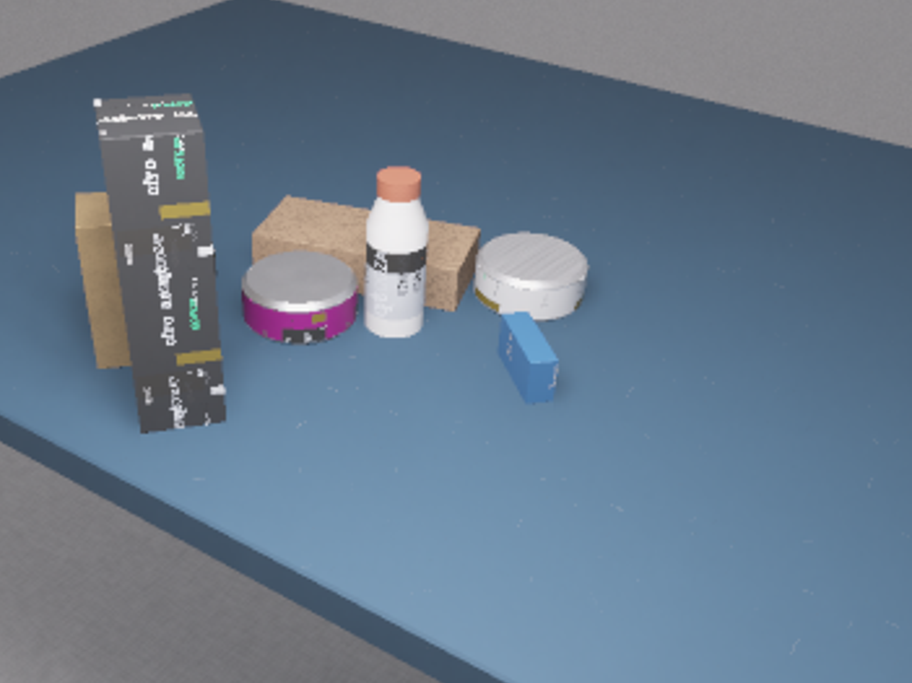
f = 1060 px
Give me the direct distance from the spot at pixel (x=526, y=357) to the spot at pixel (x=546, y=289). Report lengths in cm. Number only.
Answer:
10
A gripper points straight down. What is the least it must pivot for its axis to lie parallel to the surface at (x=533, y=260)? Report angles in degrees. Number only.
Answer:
90
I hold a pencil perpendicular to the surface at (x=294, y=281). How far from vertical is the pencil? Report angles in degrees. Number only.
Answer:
0
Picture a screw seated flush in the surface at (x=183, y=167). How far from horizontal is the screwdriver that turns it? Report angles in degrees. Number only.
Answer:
0
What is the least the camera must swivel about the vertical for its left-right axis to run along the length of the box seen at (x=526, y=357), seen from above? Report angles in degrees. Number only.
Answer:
74
